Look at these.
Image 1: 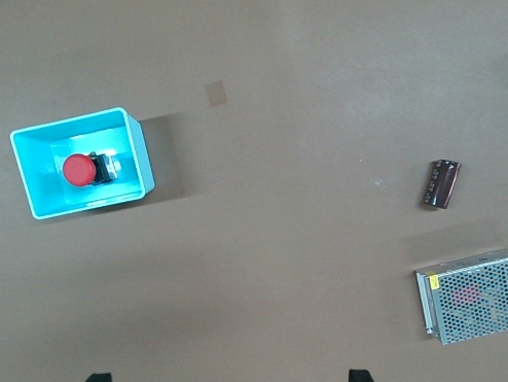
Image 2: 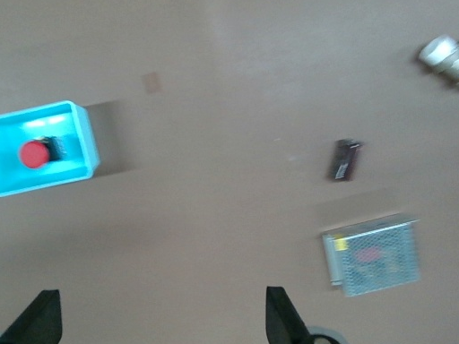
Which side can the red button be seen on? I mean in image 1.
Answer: left
